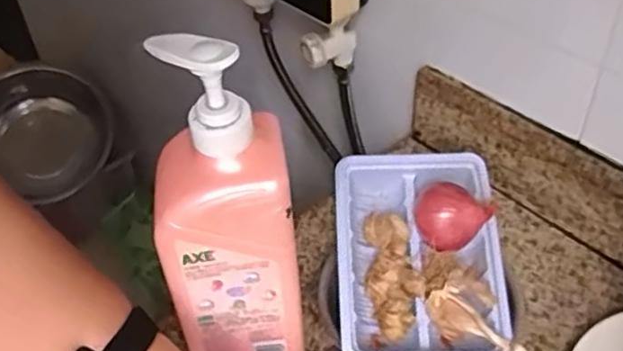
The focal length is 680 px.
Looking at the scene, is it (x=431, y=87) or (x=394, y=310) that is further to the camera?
(x=431, y=87)

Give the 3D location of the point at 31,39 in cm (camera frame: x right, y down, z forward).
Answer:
(-66.3, -32.1, 155.3)

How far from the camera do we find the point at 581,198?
0.57 m

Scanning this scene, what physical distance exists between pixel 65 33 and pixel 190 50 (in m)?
1.30

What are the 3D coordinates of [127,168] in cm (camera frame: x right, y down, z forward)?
(-39.8, -1.5, 144.8)

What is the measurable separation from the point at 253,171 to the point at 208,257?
0.215ft

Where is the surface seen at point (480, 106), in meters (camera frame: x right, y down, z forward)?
(0.149, -0.061, 0.606)

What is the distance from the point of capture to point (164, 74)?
1454 mm

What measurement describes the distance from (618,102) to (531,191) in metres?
0.12

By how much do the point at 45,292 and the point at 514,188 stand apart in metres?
0.42

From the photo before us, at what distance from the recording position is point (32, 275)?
349mm

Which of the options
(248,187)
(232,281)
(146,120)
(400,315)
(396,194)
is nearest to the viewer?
(248,187)

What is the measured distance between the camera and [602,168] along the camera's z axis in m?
0.55

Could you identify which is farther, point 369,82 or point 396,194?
point 369,82

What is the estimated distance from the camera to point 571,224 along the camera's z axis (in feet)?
1.94

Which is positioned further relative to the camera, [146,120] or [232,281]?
[146,120]

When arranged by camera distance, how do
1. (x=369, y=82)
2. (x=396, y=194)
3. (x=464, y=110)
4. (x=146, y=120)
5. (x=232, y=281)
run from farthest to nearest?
1. (x=146, y=120)
2. (x=369, y=82)
3. (x=464, y=110)
4. (x=396, y=194)
5. (x=232, y=281)

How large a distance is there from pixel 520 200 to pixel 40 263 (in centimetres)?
42.7

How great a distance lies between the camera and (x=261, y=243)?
40.4 cm

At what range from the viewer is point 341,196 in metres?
0.55

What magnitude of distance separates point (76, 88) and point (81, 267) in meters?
1.10

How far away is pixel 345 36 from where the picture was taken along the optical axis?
2.179ft

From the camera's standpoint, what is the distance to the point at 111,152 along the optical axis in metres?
1.45
